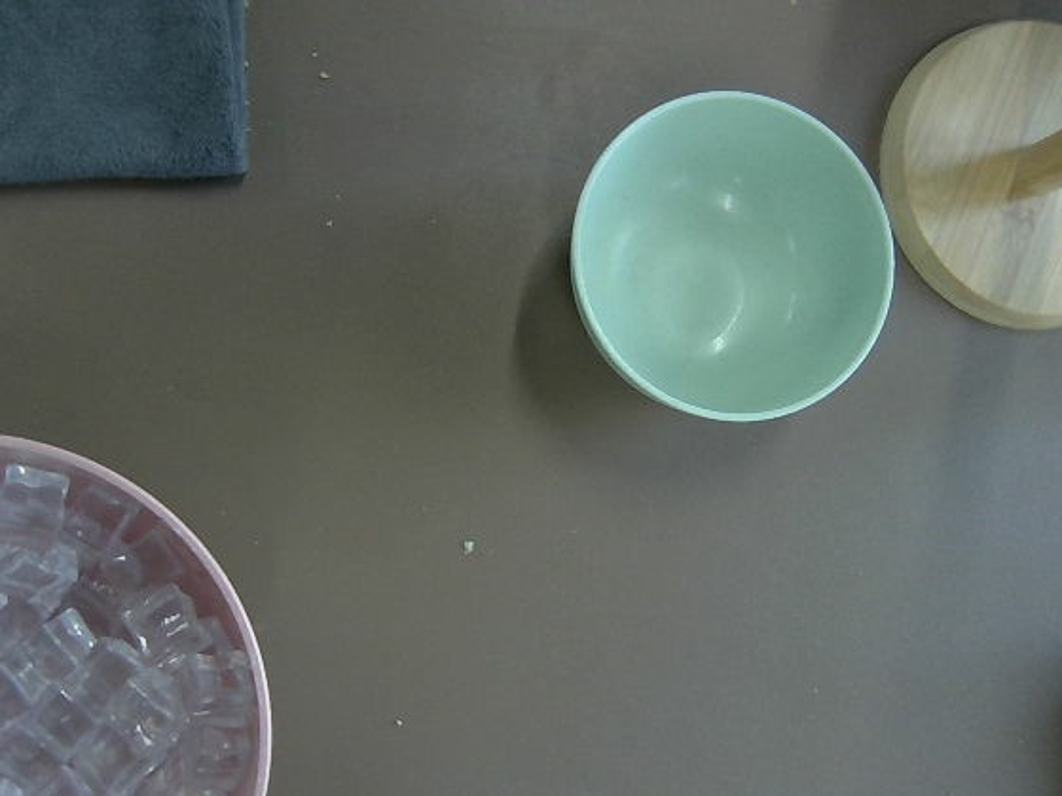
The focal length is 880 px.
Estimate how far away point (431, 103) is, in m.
0.40
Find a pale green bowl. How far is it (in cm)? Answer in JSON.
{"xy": [731, 260], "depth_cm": 39.8}
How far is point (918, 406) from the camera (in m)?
0.42
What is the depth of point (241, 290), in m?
0.39
